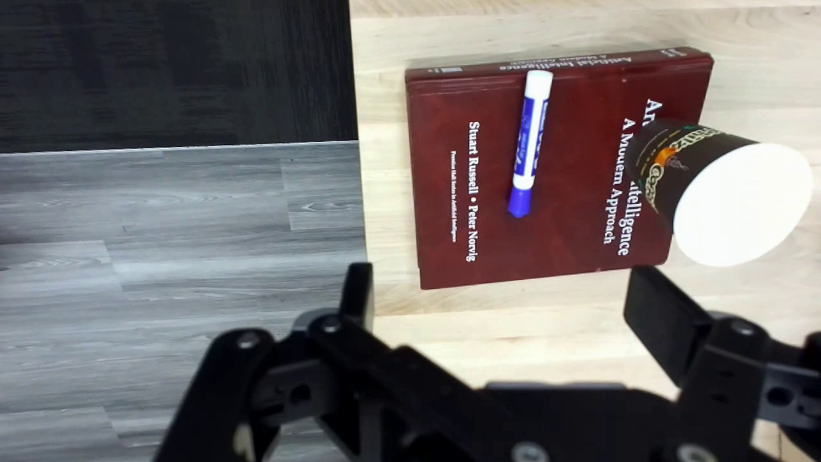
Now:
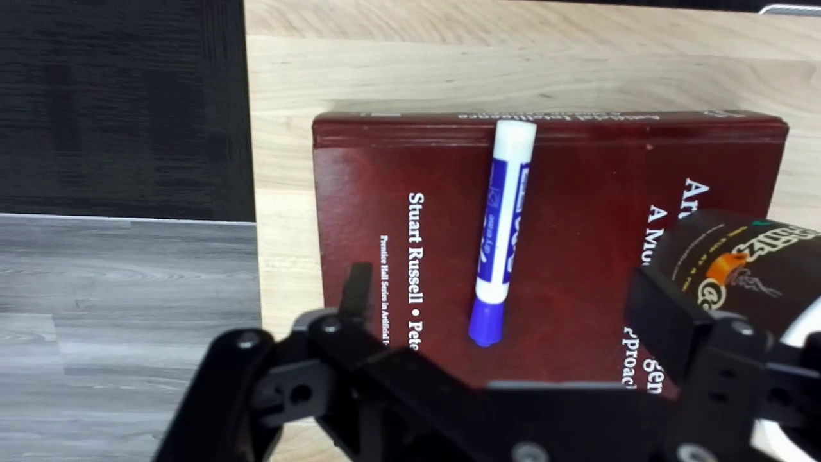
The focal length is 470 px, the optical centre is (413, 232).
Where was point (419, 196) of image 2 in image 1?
[476, 123]
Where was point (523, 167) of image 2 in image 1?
[544, 101]
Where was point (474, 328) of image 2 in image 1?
[512, 206]
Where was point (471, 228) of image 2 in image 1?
[510, 142]
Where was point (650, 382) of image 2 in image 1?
[623, 234]
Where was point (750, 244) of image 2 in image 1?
[679, 141]
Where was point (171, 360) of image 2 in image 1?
[215, 272]
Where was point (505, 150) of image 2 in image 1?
[532, 91]
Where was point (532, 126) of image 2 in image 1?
[550, 74]
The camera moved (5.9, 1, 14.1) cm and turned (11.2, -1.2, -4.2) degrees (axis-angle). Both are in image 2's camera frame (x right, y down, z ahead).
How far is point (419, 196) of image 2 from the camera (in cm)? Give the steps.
Same point in image 1: (476, 123)
Lens distortion: small
Without the rotation = (476, 123) rotated by (-11.2, 1.2, 4.2) degrees = (489, 222)
Shift in x = 489 - 419 = 70 px
Pixels from centre = 489 - 413 = 76 px
Depth = (focal length * move right - pixels from centre * move ahead) / shift = (470 * 5.9 - 76 * 14.1) / 70 = (2773 - 1071.6) / 70 = 1701.4 / 70 = 24.3 cm
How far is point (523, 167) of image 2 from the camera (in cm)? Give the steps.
Same point in image 1: (544, 101)
Lens distortion: small
Without the rotation = (544, 101) rotated by (-11.2, 1.2, 4.2) degrees = (556, 205)
Shift in y = 205 - 167 = 38 px
Pixels from centre = 205 - 232 = -27 px
Depth = (focal length * move down - pixels from centre * move ahead) / shift = (470 * 1 - (-27) * 14.1) / 38 = (470 - (-380.7)) / 38 = 850.7 / 38 = 22.4 cm
